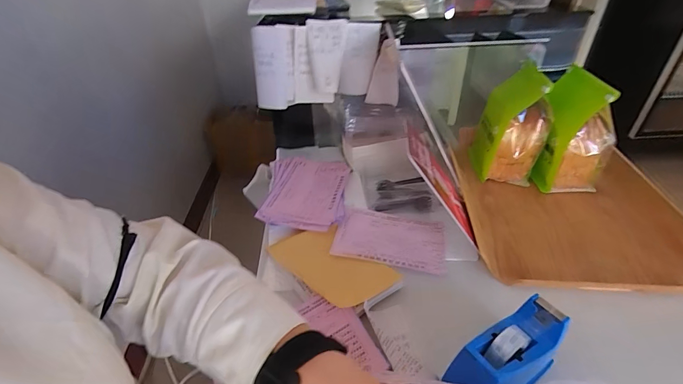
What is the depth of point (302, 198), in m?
0.638
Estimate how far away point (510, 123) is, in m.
0.610
